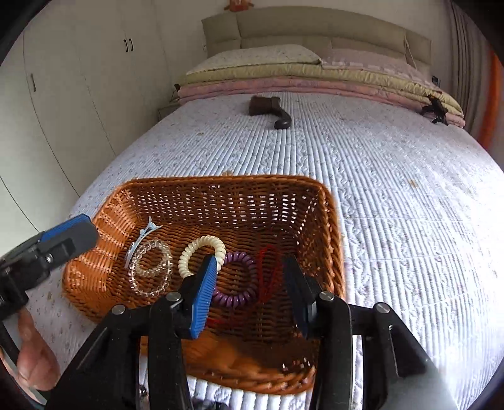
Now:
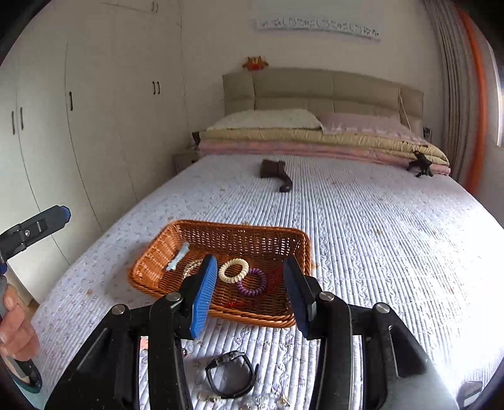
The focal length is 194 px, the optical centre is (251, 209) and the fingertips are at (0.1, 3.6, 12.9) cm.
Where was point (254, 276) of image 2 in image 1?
[237, 267]
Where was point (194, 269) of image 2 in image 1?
[143, 256]
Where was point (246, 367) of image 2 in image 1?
out of view
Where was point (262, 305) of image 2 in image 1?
[254, 321]
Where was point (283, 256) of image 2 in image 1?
[286, 225]
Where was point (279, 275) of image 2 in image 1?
[281, 261]
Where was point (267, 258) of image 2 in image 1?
[261, 229]
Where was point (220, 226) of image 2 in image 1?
[181, 182]
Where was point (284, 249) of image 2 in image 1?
[288, 212]
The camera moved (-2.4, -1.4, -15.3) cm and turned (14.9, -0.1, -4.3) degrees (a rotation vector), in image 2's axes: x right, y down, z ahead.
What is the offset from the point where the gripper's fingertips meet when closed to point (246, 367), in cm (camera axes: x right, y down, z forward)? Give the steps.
In image 1: out of view, so can't triangulate
Estimated depth ≈ 19.6 cm
Right of the camera ≈ -0.7 cm
Down from the camera ≈ 21.0 cm
From the fingertips = (right, down, depth) - fingertips = (-0.7, 21.0, 19.6) - (0.1, 3.6, 12.9) = (-0.8, 17.4, 6.7) cm
Is that point where the fingertips would close? no
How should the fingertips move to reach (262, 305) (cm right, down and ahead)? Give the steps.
In image 1: (254, 321)
Lens distortion: noticeable, but triangulation still works here
With the camera's turn undone = (254, 321) rotated by (-14.9, 0.1, 4.3) degrees = (243, 402)
Shift in y = 402 - 305 = 97 px
Pixels from centre = 402 - 209 = 193 px
Depth = (focal length * move down - pixels from centre * move ahead) / shift = (194 * (-1.4) - 193 * (-15.3)) / 97 = (-271.6 - (-2952.9)) / 97 = 2681.3 / 97 = 27.6 cm
Right of the camera ≈ 1.8 cm
Down from the camera ≈ 14.8 cm
From the fingertips = (right, down, depth) - fingertips = (1.8, 14.8, 27.6) - (0.1, 3.6, 12.9) = (1.7, 11.2, 14.7) cm
Is that point where the fingertips would close? no
